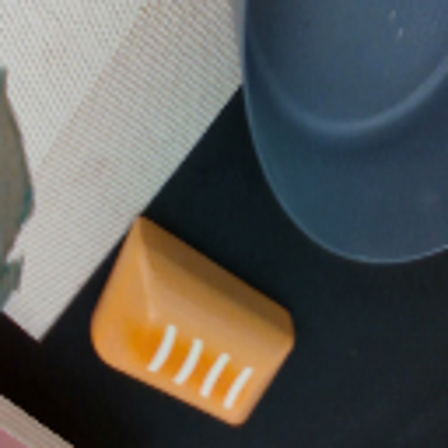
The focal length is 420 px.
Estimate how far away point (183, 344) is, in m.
0.187
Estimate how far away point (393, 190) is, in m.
0.167
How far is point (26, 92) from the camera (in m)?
0.164
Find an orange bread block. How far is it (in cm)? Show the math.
Position in the image: (169, 316)
Edge pixels: (110, 282), (271, 374)
Apparent size = sqrt((271 - 110)^2 + (374 - 282)^2) = 185 px
Actual size ≈ 8.0 cm
Depth = focal length * actual size / apparent size = 420 * 8.0 / 185 = 18.2 cm
